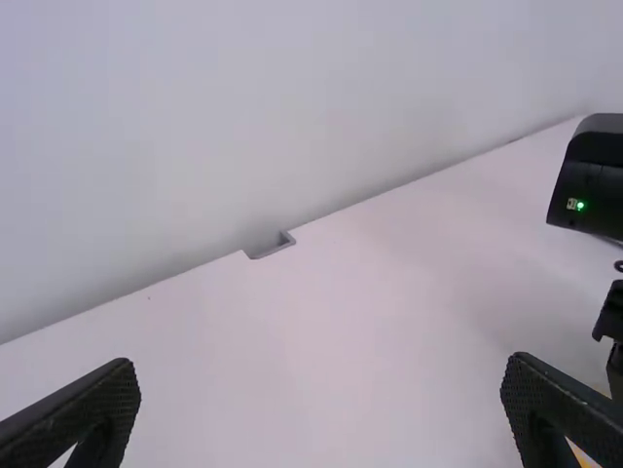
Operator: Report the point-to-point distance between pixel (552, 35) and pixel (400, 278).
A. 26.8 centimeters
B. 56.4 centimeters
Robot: B
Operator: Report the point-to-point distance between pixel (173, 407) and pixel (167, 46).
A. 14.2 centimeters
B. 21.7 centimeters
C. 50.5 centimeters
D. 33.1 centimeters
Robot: D
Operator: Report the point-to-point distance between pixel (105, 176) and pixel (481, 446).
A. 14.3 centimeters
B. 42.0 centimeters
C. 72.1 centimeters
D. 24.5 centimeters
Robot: B
